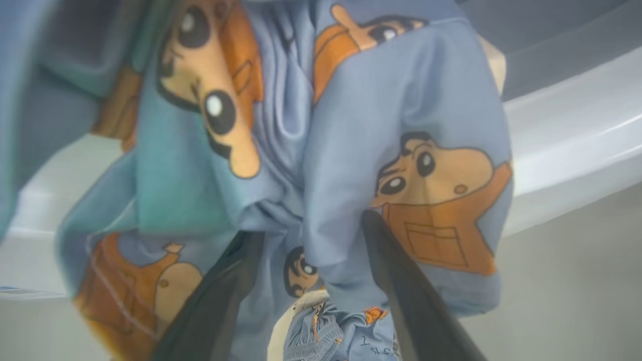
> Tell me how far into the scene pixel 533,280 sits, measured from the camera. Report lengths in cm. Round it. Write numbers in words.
Forty-two centimetres.
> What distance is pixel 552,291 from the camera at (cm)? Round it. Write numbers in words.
Forty-two centimetres.
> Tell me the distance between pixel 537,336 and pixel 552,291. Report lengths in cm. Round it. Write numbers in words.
Ten centimetres.
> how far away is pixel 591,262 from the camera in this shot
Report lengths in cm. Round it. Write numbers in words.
Forty-six centimetres.
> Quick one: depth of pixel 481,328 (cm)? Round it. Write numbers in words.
Thirty-six centimetres.
